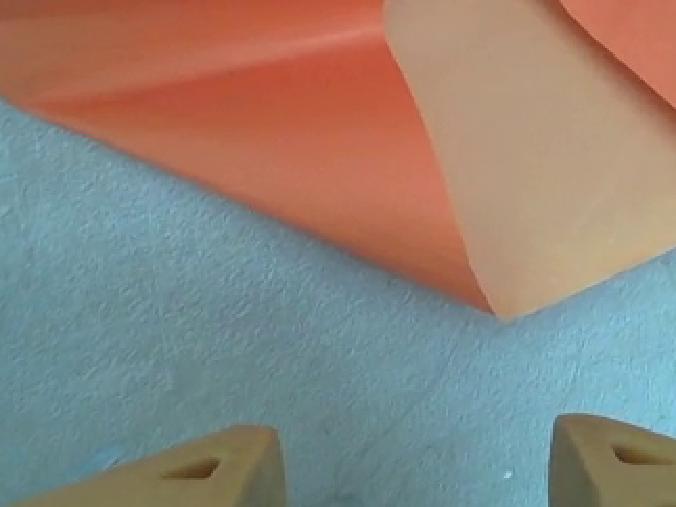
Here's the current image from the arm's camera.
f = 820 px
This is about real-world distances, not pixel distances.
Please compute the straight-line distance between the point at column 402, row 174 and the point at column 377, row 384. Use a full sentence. The Euclidean distance from the point at column 402, row 174 to the point at column 377, row 384 measures 3.2 cm.
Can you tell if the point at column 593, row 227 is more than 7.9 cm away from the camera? yes
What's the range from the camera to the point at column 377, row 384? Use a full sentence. The camera sees the point at column 377, row 384 at a depth of 12.8 cm.
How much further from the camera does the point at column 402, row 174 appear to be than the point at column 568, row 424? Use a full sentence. The depth offset of the point at column 402, row 174 relative to the point at column 568, row 424 is 3.8 cm.
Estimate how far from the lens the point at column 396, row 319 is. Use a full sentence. The z-distance from the camera to the point at column 396, row 319 is 12.9 cm.
